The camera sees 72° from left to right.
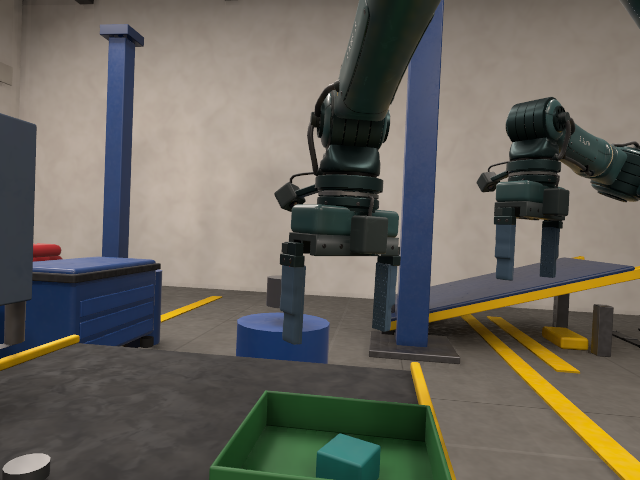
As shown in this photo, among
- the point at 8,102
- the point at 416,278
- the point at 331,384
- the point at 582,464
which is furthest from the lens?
the point at 8,102

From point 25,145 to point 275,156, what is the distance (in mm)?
6249

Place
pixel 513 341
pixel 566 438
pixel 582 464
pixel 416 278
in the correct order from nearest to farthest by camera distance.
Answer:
pixel 582 464, pixel 566 438, pixel 416 278, pixel 513 341

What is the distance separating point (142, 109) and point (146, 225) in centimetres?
190.4

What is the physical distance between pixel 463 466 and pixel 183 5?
24.839 ft

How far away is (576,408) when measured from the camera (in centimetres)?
260.8

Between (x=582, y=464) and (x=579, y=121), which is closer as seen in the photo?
(x=582, y=464)

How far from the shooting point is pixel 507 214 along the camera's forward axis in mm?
575

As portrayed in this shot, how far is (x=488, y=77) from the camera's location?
6.464m

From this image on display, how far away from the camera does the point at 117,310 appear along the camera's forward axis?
115.92 inches

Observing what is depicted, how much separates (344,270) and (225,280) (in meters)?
1.925

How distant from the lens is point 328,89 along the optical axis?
40.0 centimetres

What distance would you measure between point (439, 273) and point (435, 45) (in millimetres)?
3718

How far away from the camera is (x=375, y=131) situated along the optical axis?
16.68 inches

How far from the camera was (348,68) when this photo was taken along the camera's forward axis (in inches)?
13.92

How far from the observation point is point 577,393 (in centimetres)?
291.9

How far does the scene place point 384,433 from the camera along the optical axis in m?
0.544

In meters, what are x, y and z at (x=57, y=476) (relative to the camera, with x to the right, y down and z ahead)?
(-0.265, 0.239, 0.443)

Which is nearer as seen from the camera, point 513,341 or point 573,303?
point 513,341

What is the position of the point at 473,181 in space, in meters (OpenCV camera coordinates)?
(2.282, -0.870, 6.514)

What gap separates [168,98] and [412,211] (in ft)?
16.867

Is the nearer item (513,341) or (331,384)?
(331,384)

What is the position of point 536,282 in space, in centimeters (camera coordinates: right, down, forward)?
(195.0, 38.3, 394.6)
